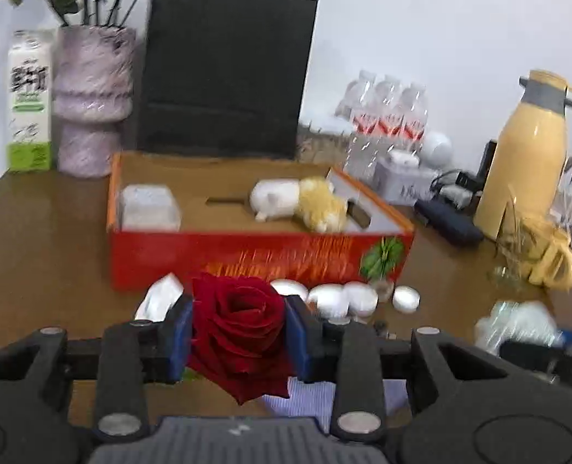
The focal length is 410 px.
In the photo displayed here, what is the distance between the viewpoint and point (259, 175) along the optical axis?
59.5 centimetres

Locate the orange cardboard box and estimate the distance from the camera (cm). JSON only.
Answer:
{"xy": [256, 257], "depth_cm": 39.1}

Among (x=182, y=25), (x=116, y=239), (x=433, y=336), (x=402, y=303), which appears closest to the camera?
(x=433, y=336)

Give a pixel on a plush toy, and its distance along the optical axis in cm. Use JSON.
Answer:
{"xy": [298, 202], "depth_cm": 56.5}

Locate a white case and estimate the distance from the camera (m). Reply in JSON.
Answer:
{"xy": [148, 207], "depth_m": 0.455}

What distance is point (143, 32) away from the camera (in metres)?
0.592

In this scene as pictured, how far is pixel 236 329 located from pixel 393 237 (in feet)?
1.099

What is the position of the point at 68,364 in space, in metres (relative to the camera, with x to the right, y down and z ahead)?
(-0.053, 0.034, 0.087)

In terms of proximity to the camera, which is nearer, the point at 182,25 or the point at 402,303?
the point at 402,303

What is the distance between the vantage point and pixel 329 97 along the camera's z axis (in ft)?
2.496

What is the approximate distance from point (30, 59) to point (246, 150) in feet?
1.254

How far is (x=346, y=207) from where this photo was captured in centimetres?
55.0

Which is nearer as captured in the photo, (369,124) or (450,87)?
(369,124)

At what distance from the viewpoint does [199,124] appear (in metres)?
0.609

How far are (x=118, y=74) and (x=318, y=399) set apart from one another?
0.516 meters

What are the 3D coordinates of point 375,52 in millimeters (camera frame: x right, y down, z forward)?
(184, -352, 741)

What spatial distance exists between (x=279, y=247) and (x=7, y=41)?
609mm

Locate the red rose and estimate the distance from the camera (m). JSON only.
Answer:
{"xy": [238, 332], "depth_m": 0.136}

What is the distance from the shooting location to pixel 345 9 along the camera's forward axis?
2.244 ft

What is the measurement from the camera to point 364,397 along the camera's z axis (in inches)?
2.84

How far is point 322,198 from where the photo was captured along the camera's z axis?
0.554 meters
